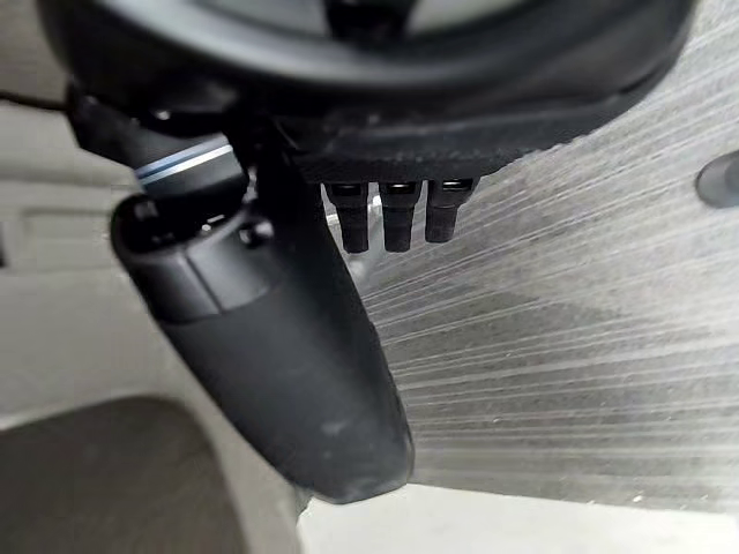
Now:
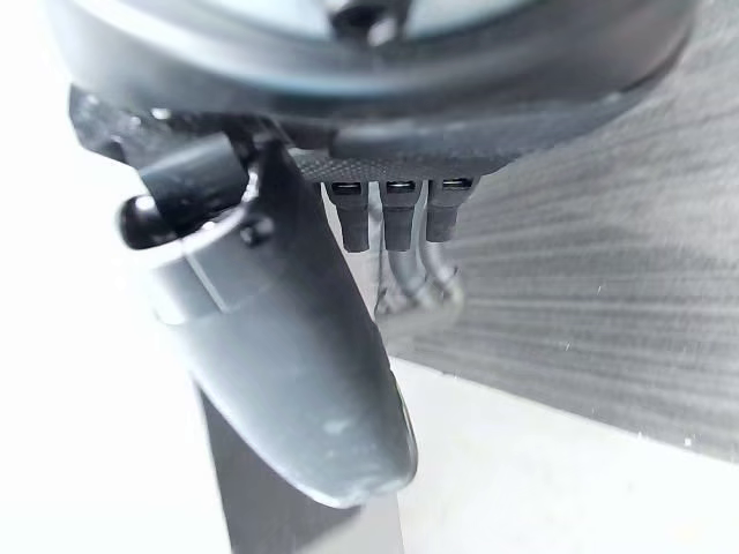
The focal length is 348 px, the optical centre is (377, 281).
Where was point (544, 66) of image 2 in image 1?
on the gripper
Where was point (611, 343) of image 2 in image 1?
[534, 408]
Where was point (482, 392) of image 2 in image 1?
[421, 499]
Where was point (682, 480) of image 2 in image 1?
[649, 549]
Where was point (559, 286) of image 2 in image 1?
[470, 359]
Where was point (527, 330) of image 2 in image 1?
[451, 412]
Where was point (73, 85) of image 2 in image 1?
on the gripper
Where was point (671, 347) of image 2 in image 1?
[589, 402]
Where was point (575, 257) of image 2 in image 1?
[478, 327]
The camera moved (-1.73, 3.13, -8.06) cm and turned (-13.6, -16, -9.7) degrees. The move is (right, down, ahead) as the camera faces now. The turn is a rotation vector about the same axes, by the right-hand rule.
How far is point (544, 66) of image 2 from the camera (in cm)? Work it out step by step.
In image 1: it moves with the camera, so can't triangulate
Depth by eye ≈ 5.5 cm
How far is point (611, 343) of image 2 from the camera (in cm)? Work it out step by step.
In image 1: (534, 408)
Lens distortion: small
Without the rotation = (534, 408) rotated by (13.6, 16, 9.7) degrees = (633, 369)
Disparity in y = 369 − 343 = 26 px
Pixels from centre = 369 − 281 = 88 px
Depth = (focal length × move down − pixels from centre × move ahead) / disparity = (348 × 3.13 − 88 × (-8.06)) / 26 = (1089.24 − (-709.28)) / 26 = 1798.52 / 26 = 69.2 cm
